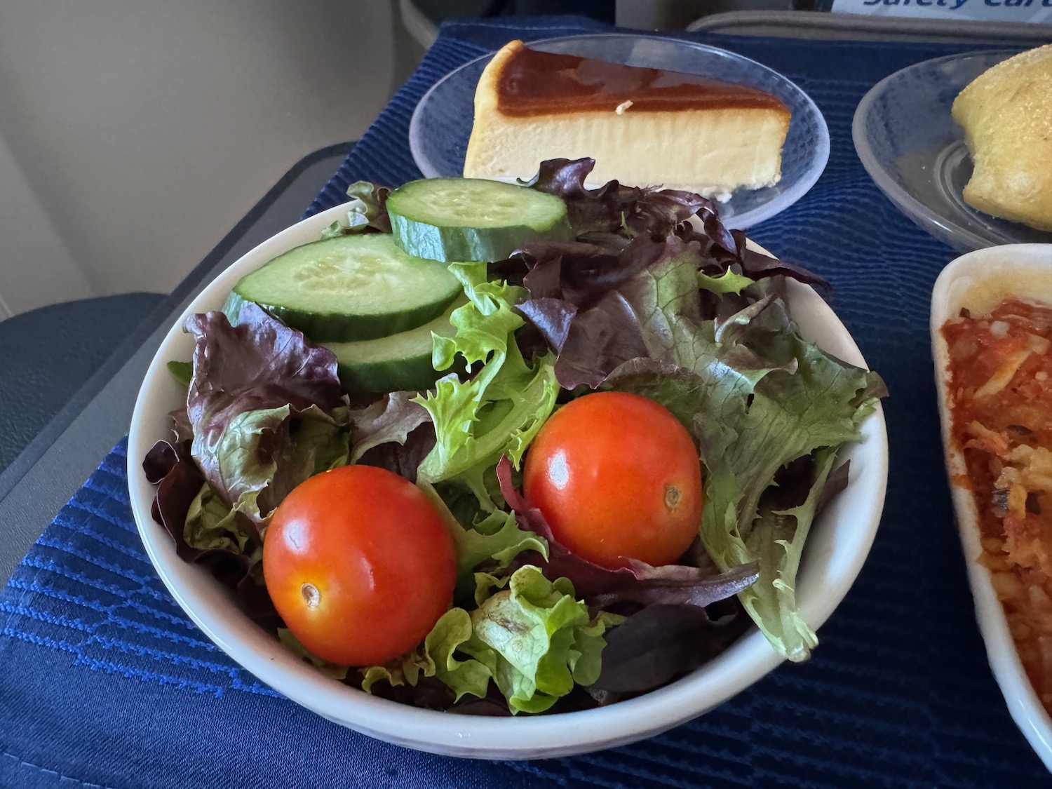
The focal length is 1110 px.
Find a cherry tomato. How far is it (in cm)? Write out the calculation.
Position in the image: (358, 565)
Edges: (328, 473), (389, 658)
Size in pixels = sqrt((389 - 328)^2 + (658 - 473)^2) = 195 px
Real size: about 3.1 cm
Distance from the camera = focal length * real size / size in pixels = 1110 * 3.1 / 195 = 17.6 cm
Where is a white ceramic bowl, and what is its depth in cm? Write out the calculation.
Position in the image: (502, 732)
Edges: (149, 553), (839, 601)
Size in pixels = sqrt((839 - 149)^2 + (601 - 553)^2) = 692 px
Real size: about 11.0 cm
Distance from the camera = focal length * real size / size in pixels = 1110 * 11.0 / 692 = 17.6 cm
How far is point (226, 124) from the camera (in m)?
0.492
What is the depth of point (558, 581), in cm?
17.9
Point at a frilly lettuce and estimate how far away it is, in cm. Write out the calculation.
Position in the image: (509, 645)
Edges: (364, 675), (623, 620)
Size in pixels = sqrt((623 - 364)^2 + (675 - 620)^2) = 265 px
Real size: about 4.2 cm
Distance from the camera = focal length * real size / size in pixels = 1110 * 4.2 / 265 = 17.6 cm
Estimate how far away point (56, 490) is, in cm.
26.7
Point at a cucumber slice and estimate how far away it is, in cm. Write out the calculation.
Position in the image: (348, 290)
Edges: (235, 290), (460, 287)
Size in pixels = sqrt((460 - 235)^2 + (290 - 287)^2) = 225 px
Real size: about 4.4 cm
Distance from the camera = focal length * real size / size in pixels = 1110 * 4.4 / 225 = 21.7 cm
